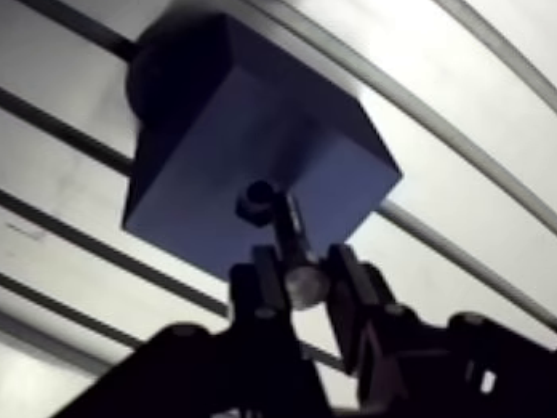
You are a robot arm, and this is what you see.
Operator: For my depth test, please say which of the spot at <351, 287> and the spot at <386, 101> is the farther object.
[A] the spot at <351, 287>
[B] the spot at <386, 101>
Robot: B
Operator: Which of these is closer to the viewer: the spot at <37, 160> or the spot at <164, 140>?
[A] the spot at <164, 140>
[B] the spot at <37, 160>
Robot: A
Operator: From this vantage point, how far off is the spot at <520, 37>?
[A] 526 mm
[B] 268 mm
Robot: B
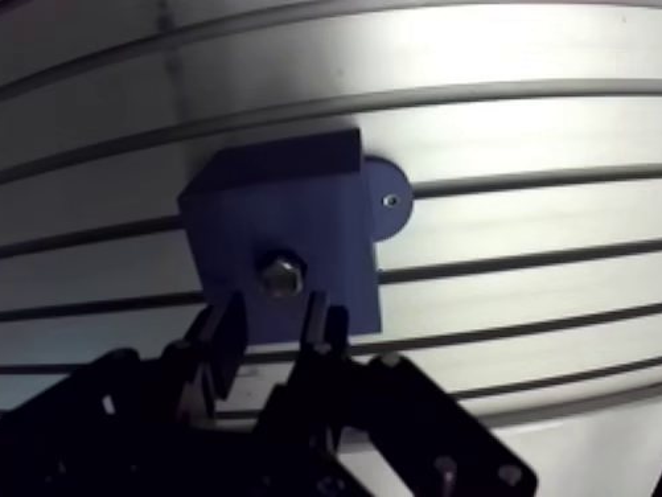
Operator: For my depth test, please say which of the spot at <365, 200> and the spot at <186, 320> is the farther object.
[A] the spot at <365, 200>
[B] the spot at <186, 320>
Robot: B
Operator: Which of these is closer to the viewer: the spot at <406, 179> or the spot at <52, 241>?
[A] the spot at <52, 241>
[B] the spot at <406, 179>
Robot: B
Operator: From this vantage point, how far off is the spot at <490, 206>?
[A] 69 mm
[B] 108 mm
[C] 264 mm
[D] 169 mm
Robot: C
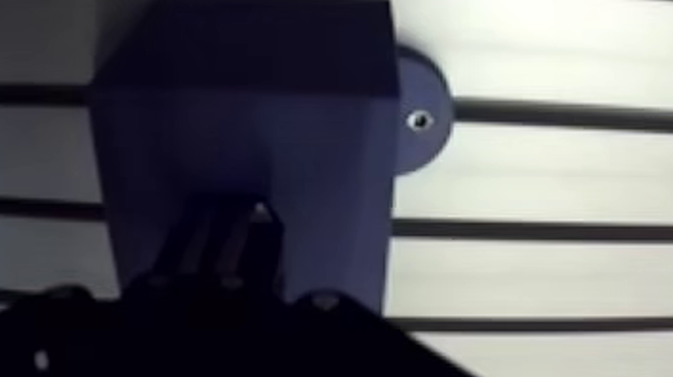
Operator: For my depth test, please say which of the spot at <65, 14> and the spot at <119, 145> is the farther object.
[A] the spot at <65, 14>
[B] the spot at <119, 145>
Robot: A
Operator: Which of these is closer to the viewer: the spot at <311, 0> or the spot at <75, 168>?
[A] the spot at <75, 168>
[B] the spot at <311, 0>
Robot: B
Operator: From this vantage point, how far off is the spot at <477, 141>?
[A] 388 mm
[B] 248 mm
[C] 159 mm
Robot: B
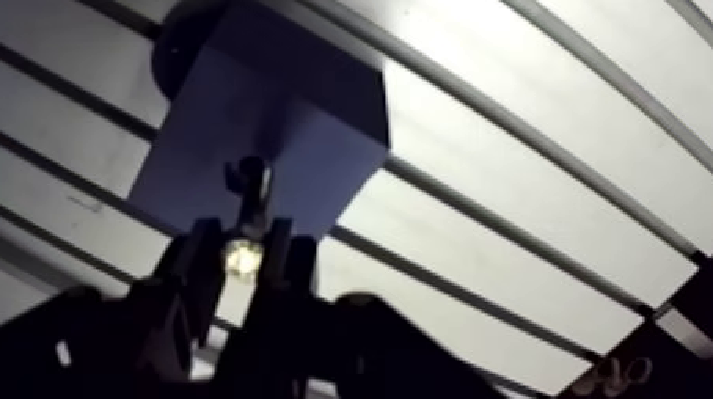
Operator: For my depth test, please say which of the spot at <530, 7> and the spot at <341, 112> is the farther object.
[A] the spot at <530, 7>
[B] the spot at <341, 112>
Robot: A
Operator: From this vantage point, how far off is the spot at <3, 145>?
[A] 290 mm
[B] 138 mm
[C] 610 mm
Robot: A
